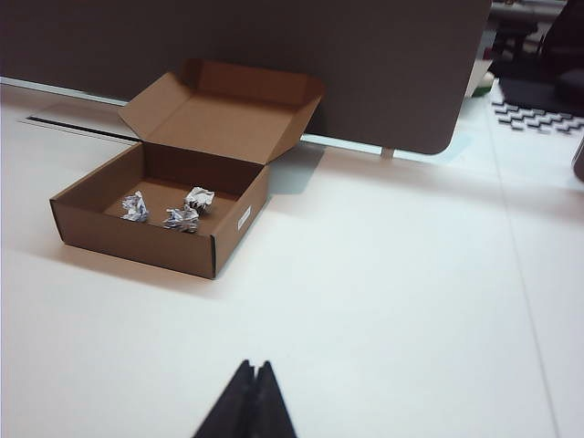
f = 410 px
Point (119, 18) sits deeper in the scene than point (65, 306), by 356 mm.
Ranking point (3, 131) and point (385, 265) by depth, the farther comes out as point (3, 131).
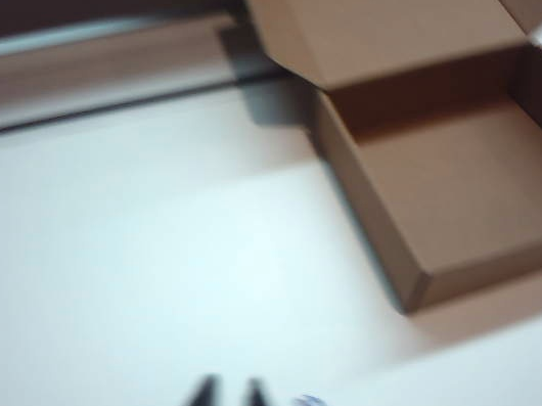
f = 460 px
Point (146, 140) sits deeper in the scene than point (372, 285), by 105 mm.
Ranking point (494, 247) and point (69, 88) by depth, the farther comes out as point (69, 88).
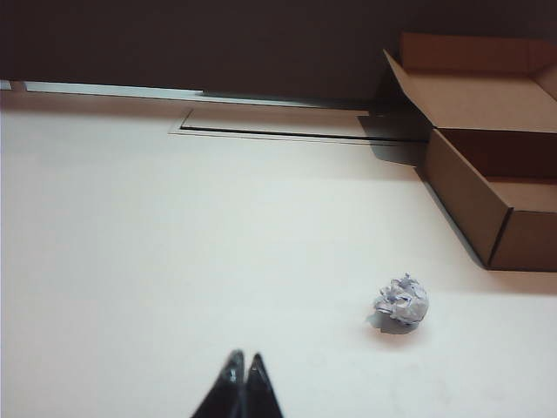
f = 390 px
Point (486, 31) sits deeper in the scene than point (479, 349), by 352 mm.
Ranking point (303, 97) and point (3, 147) by depth, the farther comes out as point (303, 97).
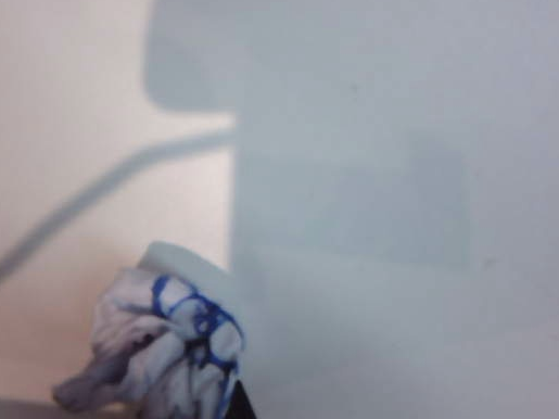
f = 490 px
Ranking point (152, 281) and point (50, 406) by depth, the farther comes out as point (50, 406).
